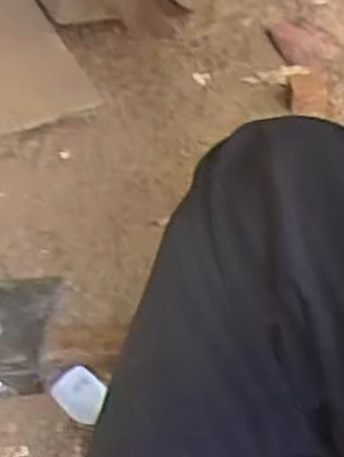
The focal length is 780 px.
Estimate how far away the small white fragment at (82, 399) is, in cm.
64.8
